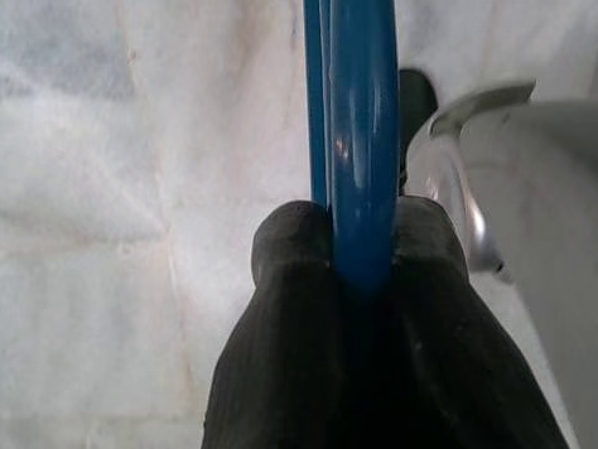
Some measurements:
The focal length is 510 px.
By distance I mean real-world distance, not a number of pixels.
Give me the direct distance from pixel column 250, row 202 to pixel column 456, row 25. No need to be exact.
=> They're about 0.30 m apart.
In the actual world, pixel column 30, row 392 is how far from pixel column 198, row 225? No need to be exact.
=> Straight line: 0.38 m.
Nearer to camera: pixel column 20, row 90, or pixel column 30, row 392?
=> The nearer one is pixel column 20, row 90.
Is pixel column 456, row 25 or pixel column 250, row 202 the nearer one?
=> The closer one is pixel column 456, row 25.
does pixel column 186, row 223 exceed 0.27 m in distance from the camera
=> Yes.
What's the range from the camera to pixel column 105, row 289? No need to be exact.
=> Estimated at 0.67 m.
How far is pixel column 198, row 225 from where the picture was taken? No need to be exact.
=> Pixel column 198, row 225 sits about 0.62 m away.
